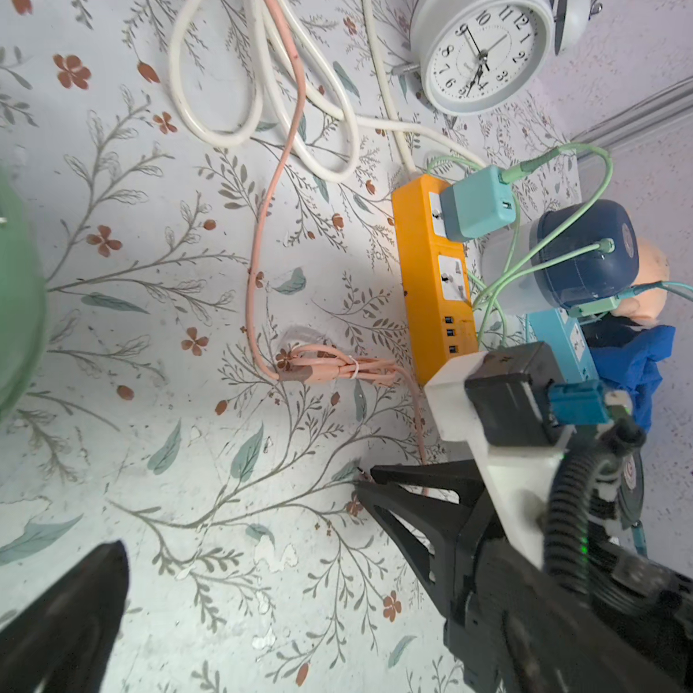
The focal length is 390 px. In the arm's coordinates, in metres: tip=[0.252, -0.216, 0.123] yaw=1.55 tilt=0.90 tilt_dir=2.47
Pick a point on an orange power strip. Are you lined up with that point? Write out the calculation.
Orange power strip: at (433, 261)
Where the gripper would land if lowered straight down: (165, 498)
Gap right in the image ≈ 0.183 m
Gap up in the image ≈ 0.149 m
Image right, in the arm's axes = (cos(yaw), sin(yaw)) = (cos(1.55), sin(1.55)) = (0.021, 1.000)
Image up, in the arm's axes = (-sin(yaw), cos(yaw)) = (-1.000, 0.021)
Move = gap right × image right + gap up × image up = 0.183 × (0.021, 1.000) + 0.149 × (-1.000, 0.021) = (-0.145, 0.186) m
Goal = tip + move = (0.252, -0.216) + (-0.145, 0.186) = (0.107, -0.030) m
Length of the move = √((-0.145)² + 0.186²) = 0.236 m
Lined up (within 0.02 m)? 0.236 ≥ 0.02, so no
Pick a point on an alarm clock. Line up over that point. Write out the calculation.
Alarm clock: at (484, 44)
Where the gripper would land if lowered straight down: (165, 498)
Gap right in the image ≈ 0.207 m
Gap up in the image ≈ 0.315 m
Image right, in the arm's axes = (cos(yaw), sin(yaw)) = (cos(1.55), sin(1.55)) = (0.021, 1.000)
Image up, in the arm's axes = (-sin(yaw), cos(yaw)) = (-1.000, 0.021)
Move = gap right × image right + gap up × image up = 0.207 × (0.021, 1.000) + 0.315 × (-1.000, 0.021) = (-0.311, 0.214) m
Goal = tip + move = (0.252, -0.216) + (-0.311, 0.214) = (-0.059, -0.002) m
Length of the move = √((-0.311)² + 0.214²) = 0.378 m
Lined up to begin with (within 0.02 m)? 0.378 ≥ 0.02, so no
